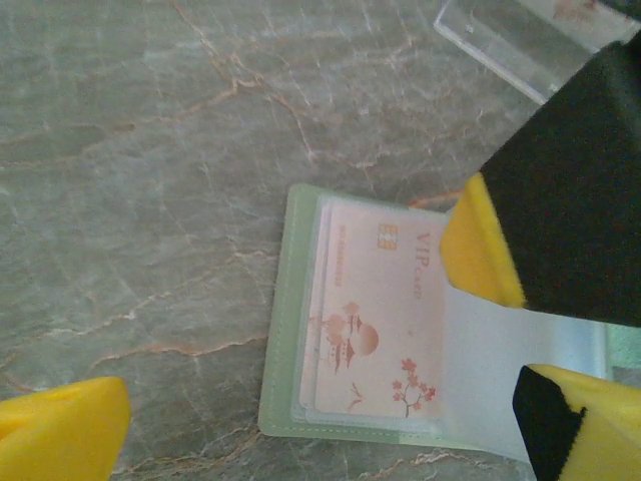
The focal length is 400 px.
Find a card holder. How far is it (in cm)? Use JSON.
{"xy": [285, 330], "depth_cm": 16.5}
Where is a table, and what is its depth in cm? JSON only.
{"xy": [150, 150], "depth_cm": 18.1}
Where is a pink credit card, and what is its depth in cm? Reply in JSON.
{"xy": [371, 320], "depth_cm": 17.0}
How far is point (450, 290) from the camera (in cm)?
17.7
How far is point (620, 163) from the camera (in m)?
0.075
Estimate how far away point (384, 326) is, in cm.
16.9
